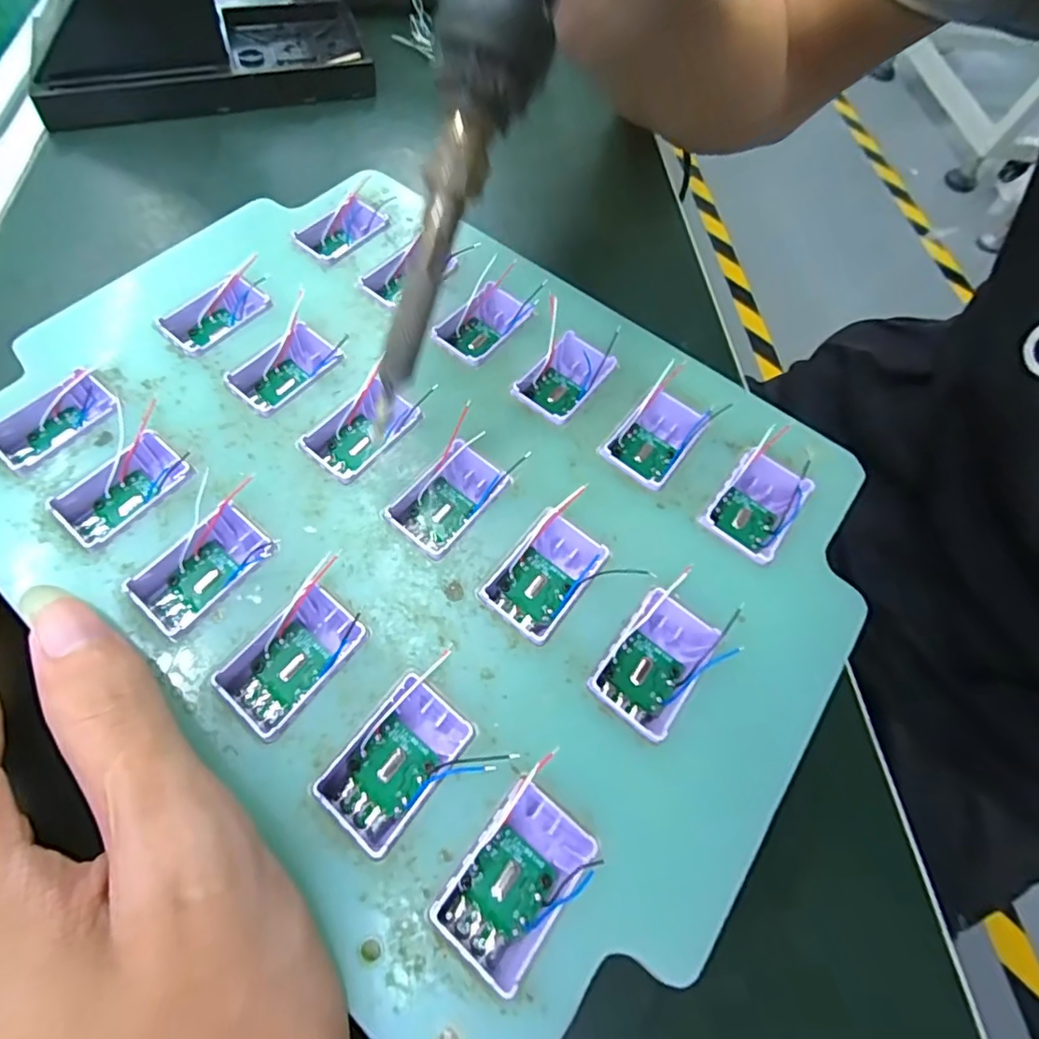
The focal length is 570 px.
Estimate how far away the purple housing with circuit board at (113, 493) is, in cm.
15.3
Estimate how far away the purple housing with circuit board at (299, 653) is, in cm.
13.4
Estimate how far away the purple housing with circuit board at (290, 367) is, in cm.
17.7
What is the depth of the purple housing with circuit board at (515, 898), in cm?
11.5
